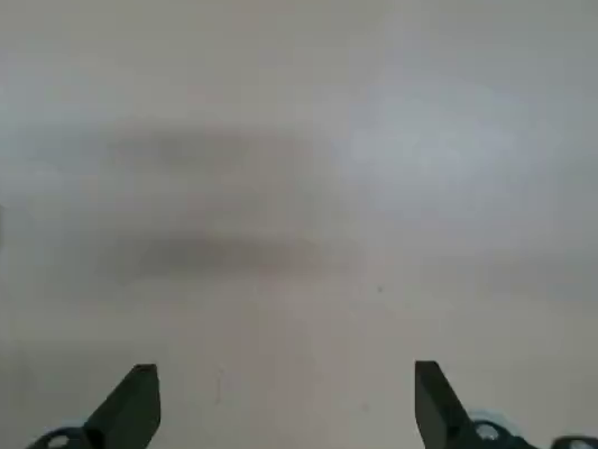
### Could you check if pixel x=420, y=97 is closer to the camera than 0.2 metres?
no

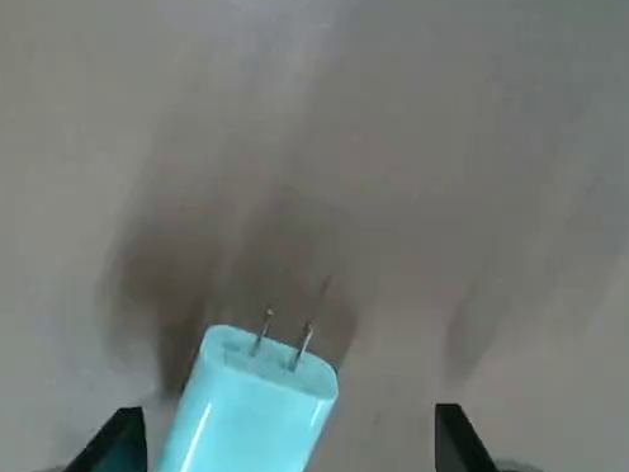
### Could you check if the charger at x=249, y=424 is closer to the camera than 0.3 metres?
yes

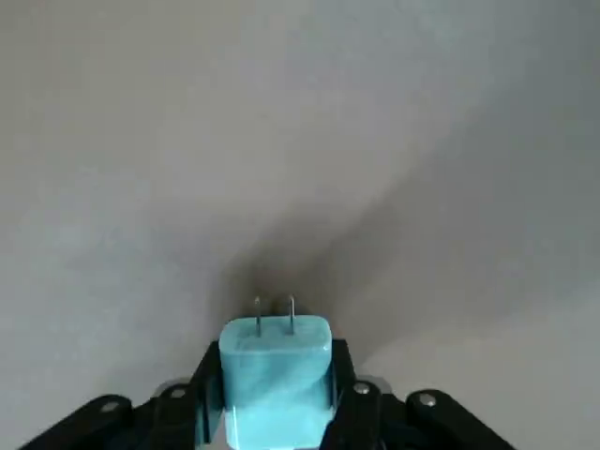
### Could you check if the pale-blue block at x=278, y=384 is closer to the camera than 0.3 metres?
yes

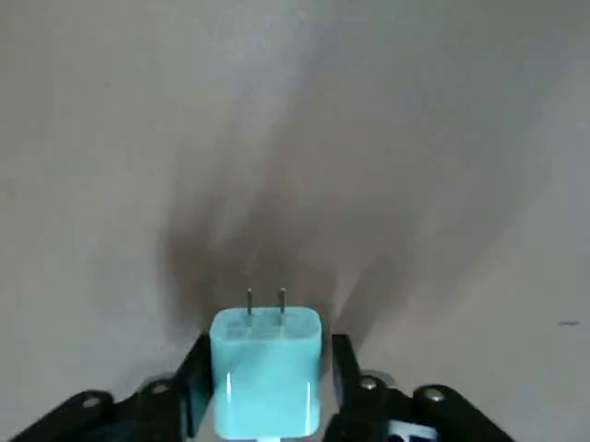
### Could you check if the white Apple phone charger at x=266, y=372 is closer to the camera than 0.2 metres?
yes

